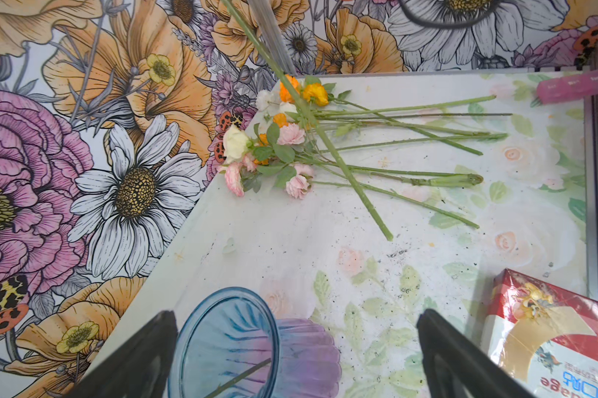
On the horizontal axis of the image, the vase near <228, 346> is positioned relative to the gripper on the left.
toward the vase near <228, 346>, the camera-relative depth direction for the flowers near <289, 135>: closer
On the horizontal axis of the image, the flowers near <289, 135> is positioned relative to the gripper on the left.
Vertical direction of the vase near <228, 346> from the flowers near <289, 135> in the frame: down
